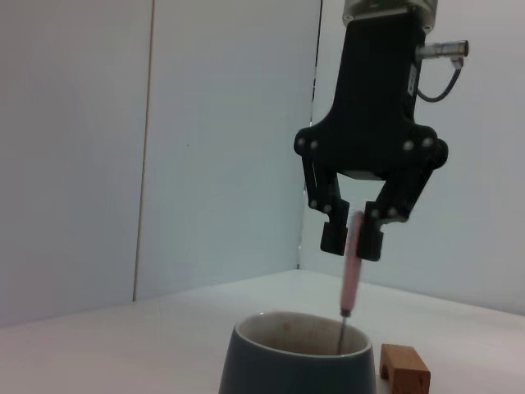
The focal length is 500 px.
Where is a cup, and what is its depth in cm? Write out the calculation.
Pixel: (295, 370)
Edges: (227, 352), (372, 352)
Size in pixels = 372 − 227 = 145 px
Real size ≈ 8.3 cm
Depth = focal length × real size / size in pixels = 500 × 8.3 / 145 = 28.6 cm
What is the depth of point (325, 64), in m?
0.951
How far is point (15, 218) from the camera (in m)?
0.518
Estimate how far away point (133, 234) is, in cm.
64.3
